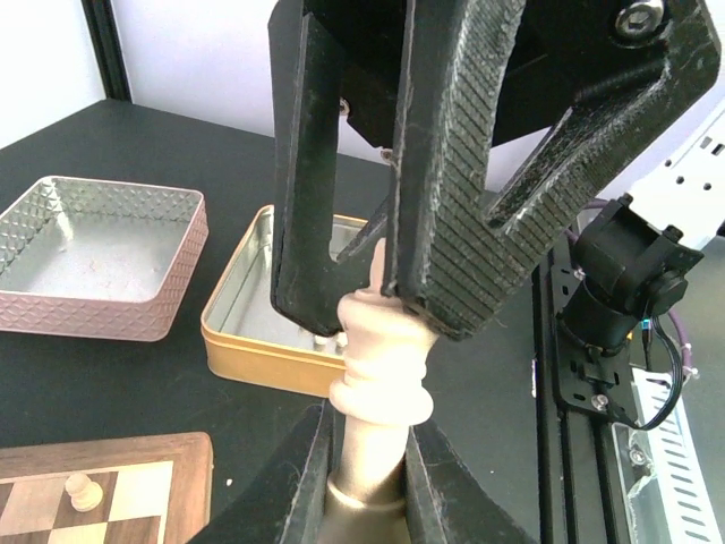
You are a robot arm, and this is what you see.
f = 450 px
Quick one: the point at (538, 407) nearer the lens than the point at (404, 323)? Answer: no
What depth does the camera see the point at (171, 141) at? No need to be exact. Answer in a sentence. Answer: The camera is 0.66 metres from the point at (171, 141).
Is the point at (71, 273) nearer to the point the photo was taken from than the point at (655, 303)? Answer: no
The point at (406, 493) to the point at (171, 141), how far? No need to be exact. Tell me briefly. Answer: About 0.69 metres, straight-line.
